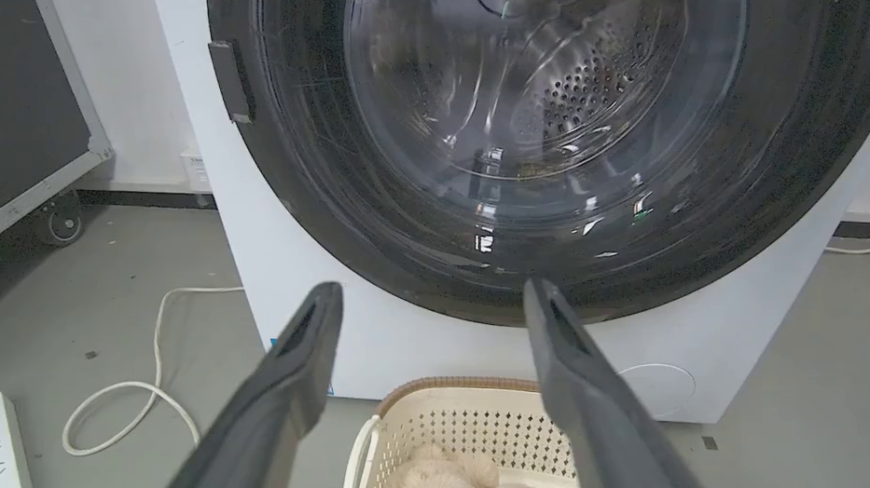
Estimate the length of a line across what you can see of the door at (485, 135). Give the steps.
True size ≈ 47.9 cm
Edge pixels: (243, 135), (867, 135)
Apparent size = 867 − 243 = 624 px
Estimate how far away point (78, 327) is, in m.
0.825
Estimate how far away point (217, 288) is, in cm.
89.4
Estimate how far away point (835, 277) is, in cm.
89.9
